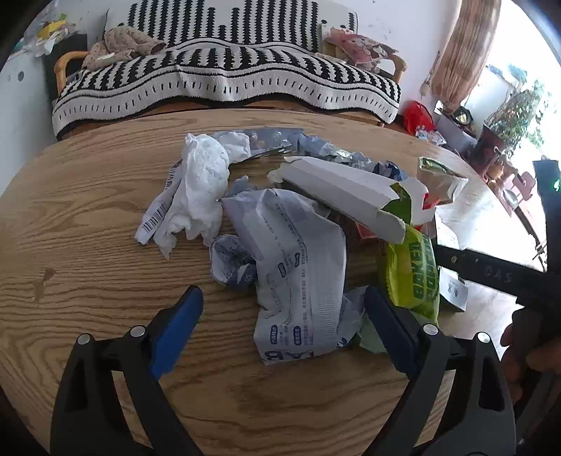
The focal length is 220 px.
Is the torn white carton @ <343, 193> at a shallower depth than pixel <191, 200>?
yes
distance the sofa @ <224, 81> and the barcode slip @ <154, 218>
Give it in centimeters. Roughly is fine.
68 cm
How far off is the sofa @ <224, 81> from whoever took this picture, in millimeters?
604 mm
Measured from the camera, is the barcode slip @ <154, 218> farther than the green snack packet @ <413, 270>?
yes
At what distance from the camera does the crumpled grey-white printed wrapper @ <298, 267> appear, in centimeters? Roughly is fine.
11 cm
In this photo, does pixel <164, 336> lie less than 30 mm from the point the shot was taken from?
no
